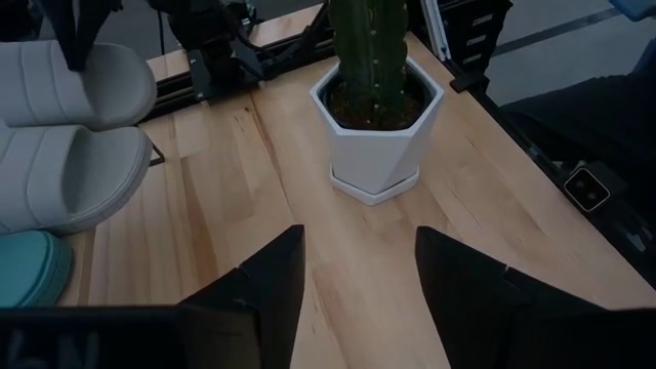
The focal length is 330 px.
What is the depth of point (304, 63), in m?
0.624
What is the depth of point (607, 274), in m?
0.367
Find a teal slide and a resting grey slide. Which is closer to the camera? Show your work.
Teal slide: at (35, 255), depth ≈ 26.3 cm
Resting grey slide: at (74, 169), depth ≈ 30.6 cm
Depths: 26.3 < 30.6
Answer: teal slide
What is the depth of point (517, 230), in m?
0.406
